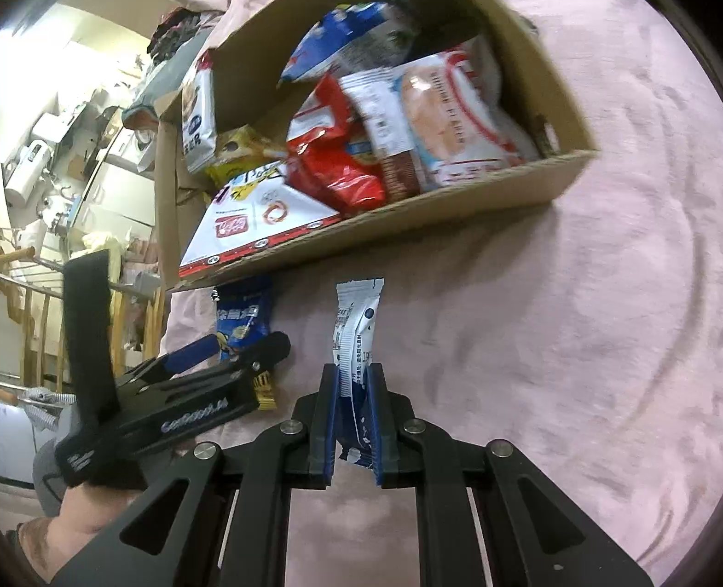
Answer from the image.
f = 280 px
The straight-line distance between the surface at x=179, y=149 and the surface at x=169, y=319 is 8.4 inches.
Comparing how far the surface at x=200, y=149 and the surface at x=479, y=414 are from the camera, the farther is the surface at x=200, y=149.
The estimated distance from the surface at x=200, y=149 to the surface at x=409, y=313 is 7.1 inches.
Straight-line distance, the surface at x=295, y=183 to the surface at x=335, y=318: 3.7 inches.
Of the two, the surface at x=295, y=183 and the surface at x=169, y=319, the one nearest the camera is the surface at x=295, y=183.
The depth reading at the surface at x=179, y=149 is 8.2 inches.
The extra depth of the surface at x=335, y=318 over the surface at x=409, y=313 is 1.0 inches.
